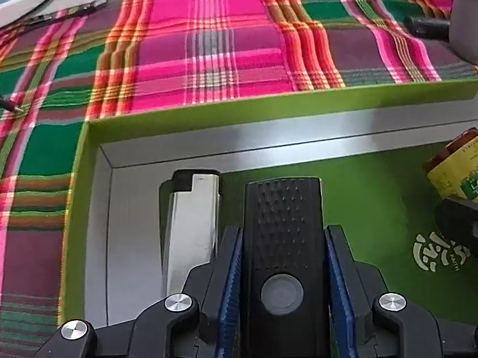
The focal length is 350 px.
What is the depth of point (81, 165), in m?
0.124
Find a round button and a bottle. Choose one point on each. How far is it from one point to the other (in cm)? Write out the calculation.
Round button: at (283, 291), depth ~ 9.9 cm
Bottle: at (468, 168), depth ~ 12.4 cm
Difference in the image plane ~ 8.2 cm
Depth difference = 12.4 - 9.9 = 2.5 cm
Distance = sqrt(difference in the image plane**2 + depth difference**2) = sqrt(8.2**2 + 2.5**2) = 8.6 cm
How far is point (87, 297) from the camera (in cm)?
10.4
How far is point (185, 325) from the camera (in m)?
0.072
